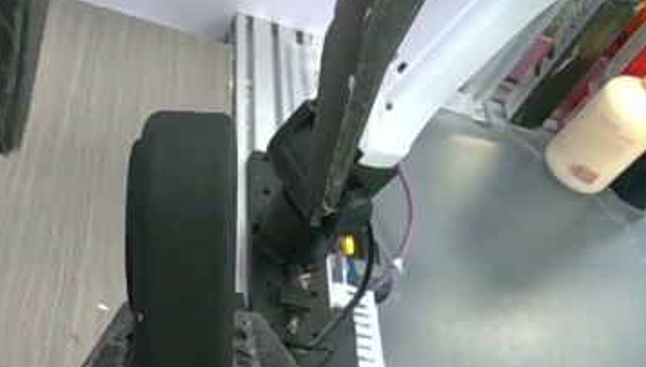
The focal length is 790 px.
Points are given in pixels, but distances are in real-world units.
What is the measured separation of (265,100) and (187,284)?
0.712 m

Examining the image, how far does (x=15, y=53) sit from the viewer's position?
0.186 meters

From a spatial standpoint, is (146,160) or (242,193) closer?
(146,160)

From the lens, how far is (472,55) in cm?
53.5

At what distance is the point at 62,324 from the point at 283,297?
0.180 metres

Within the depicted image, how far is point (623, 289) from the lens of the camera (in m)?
0.851

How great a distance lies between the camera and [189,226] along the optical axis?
4.11 inches

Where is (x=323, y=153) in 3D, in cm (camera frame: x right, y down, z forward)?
(0.0, -0.8, 21.9)

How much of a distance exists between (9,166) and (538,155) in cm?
59.8

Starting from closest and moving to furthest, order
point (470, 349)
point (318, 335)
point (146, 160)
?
point (146, 160) → point (318, 335) → point (470, 349)

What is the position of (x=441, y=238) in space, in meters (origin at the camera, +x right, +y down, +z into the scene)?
(0.112, 0.054, 0.780)

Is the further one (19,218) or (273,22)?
(273,22)

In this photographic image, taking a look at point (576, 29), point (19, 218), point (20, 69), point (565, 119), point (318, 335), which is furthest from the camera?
point (565, 119)

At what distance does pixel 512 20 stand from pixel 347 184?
0.153 meters

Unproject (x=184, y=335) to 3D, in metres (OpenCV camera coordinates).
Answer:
(-0.018, 0.019, 0.098)

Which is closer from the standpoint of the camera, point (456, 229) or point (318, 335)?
point (318, 335)

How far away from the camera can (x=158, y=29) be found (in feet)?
2.643

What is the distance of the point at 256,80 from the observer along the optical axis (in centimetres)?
81.9

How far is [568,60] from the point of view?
2.986ft

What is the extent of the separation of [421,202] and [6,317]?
0.427 m

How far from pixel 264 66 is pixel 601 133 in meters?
0.363

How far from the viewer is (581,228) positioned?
890mm

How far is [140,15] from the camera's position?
81.9 cm
